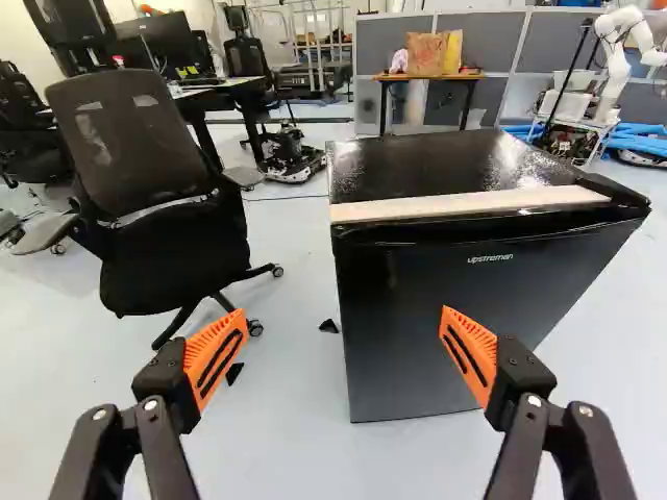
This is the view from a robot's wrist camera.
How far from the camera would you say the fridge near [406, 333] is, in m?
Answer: About 0.486m.
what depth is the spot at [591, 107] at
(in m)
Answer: About 1.986m.
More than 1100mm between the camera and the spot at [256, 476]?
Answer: No.
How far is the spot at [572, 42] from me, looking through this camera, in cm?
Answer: About 221.0cm.
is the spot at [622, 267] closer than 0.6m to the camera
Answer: No.
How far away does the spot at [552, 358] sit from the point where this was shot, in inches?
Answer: About 37.8in.
